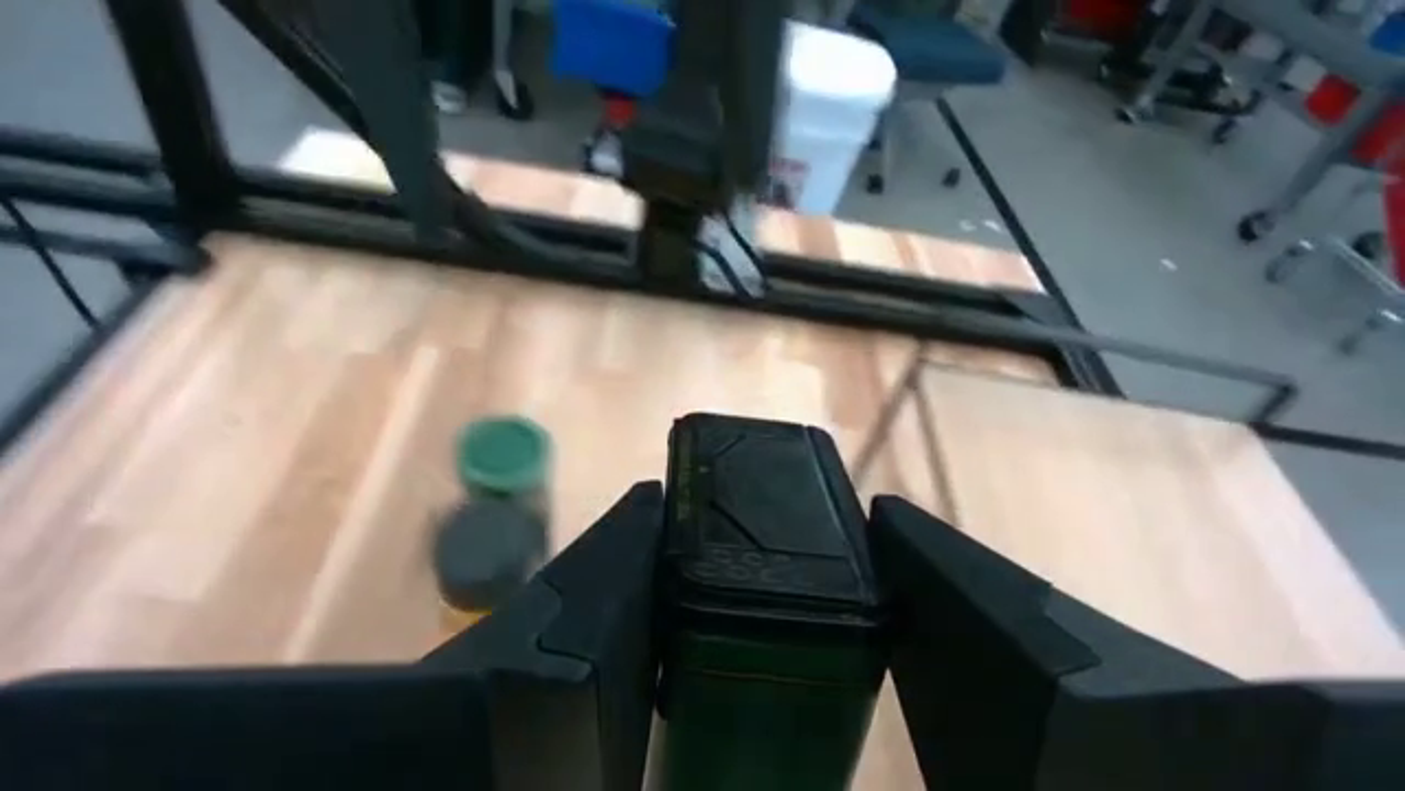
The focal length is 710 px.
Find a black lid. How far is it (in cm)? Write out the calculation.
Location: (769, 548)
Endpoints: (668, 514), (863, 526)
Apparent size = sqrt((863 - 668)**2 + (526 - 514)**2) = 195 px
Actual size ~ 2.7 cm
Depth = focal length * actual size / apparent size = 710 * 2.7 / 195 = 9.8 cm
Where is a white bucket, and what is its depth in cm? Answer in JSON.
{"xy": [841, 73], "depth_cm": 154.6}
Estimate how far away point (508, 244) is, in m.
0.585
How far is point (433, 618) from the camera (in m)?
0.381
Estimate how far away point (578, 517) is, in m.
0.444
